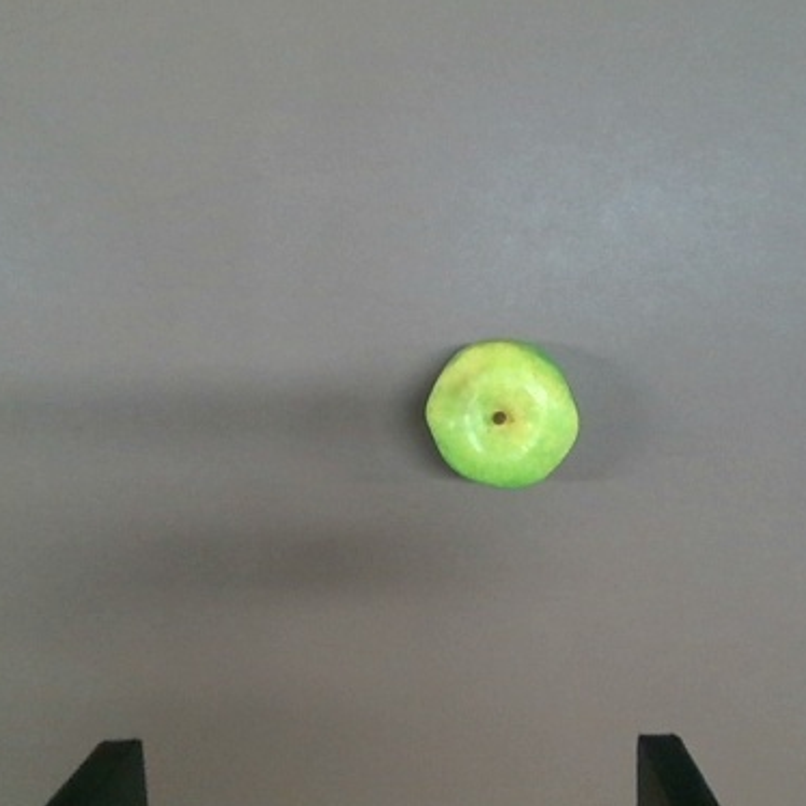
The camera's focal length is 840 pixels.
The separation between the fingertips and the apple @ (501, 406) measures 26.5cm.
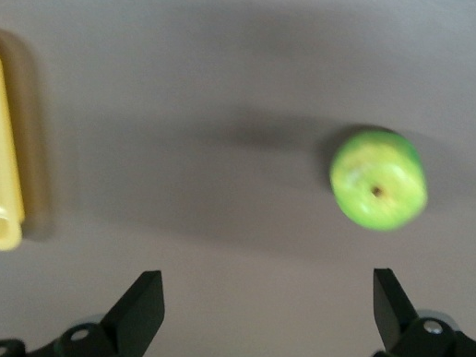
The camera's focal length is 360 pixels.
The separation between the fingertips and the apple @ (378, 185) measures 14.3cm.
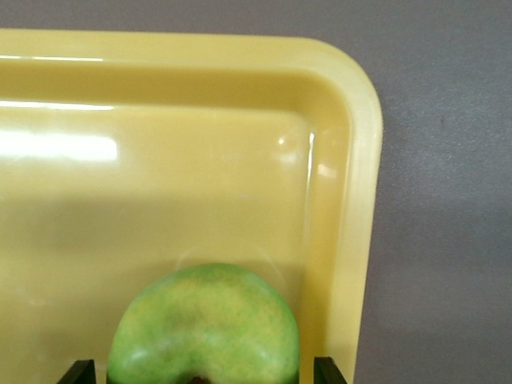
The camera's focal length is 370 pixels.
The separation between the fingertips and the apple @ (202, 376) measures 3.7cm.
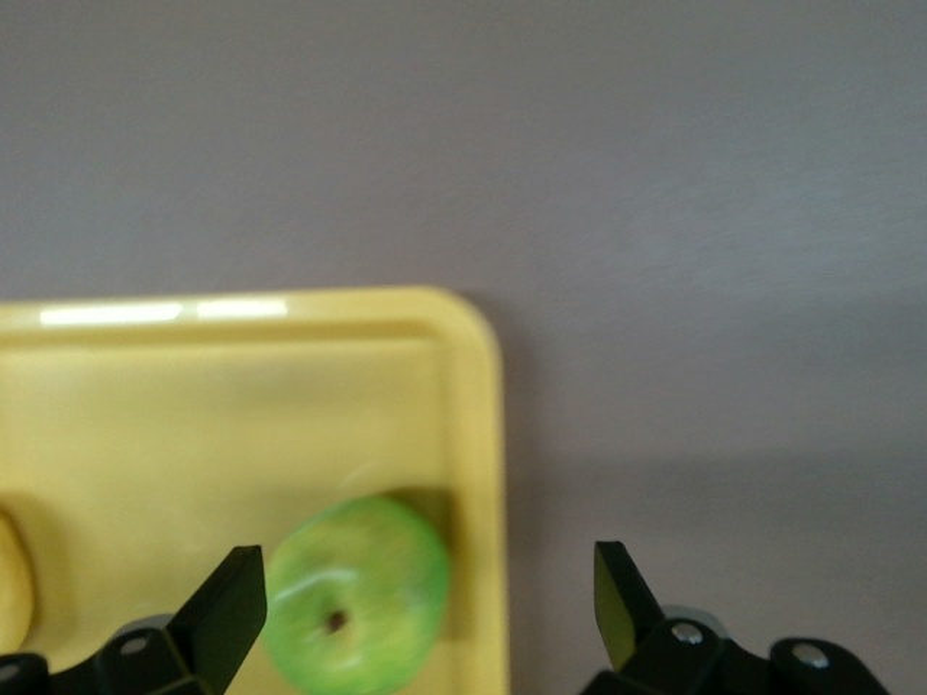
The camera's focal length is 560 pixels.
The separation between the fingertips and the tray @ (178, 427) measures 18.7cm.
